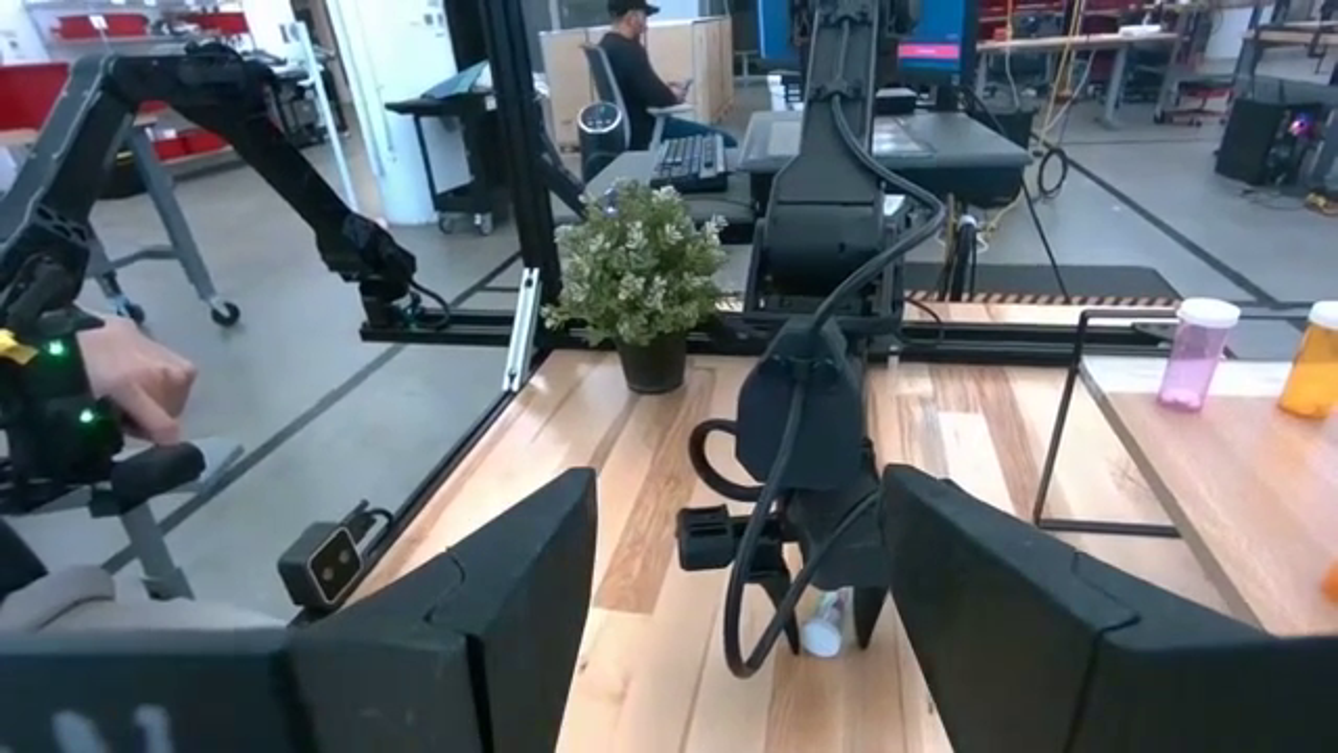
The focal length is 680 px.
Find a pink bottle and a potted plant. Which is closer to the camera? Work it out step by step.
Pink bottle: pixel (1209, 314), depth ≈ 36.9 cm
Potted plant: pixel (642, 260), depth ≈ 63.8 cm
Depths: 36.9 < 63.8
Closer to the camera: pink bottle
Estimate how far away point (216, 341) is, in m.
3.253
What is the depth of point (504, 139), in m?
0.760
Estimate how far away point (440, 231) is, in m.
4.527
